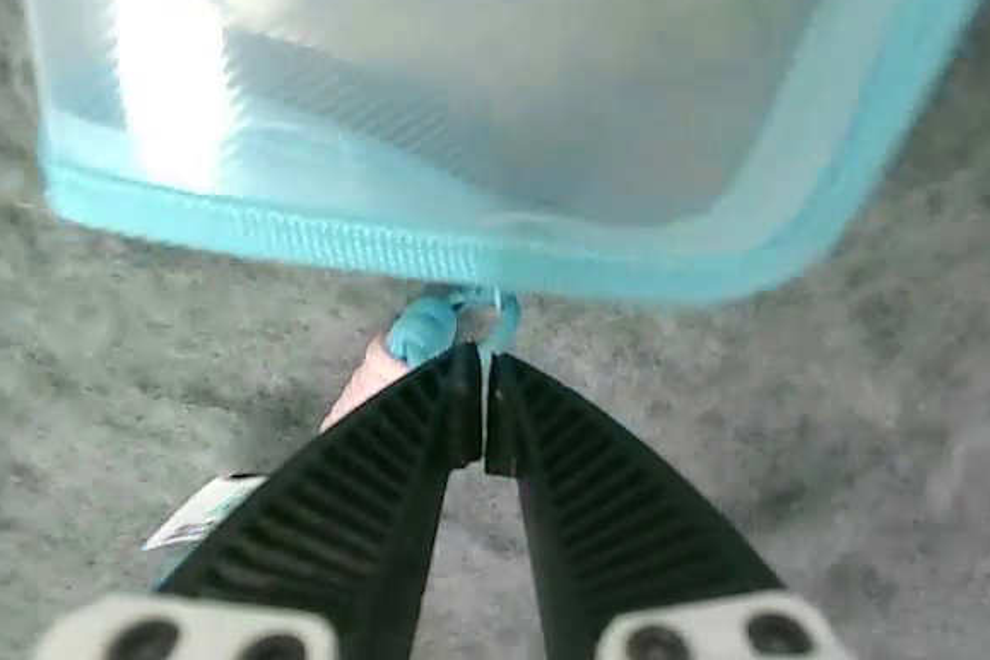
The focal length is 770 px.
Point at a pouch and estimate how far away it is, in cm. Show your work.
Pixel: (548, 130)
Edges: (36, 71), (937, 71)
Apparent size = 937 − 36 = 901 px
Real size ≈ 15.6 cm
Depth = focal length × real size ÷ apparent size = 770 × 15.6 ÷ 901 = 13.3 cm
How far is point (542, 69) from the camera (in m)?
0.13
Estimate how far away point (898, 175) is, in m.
0.14
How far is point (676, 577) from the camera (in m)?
0.08
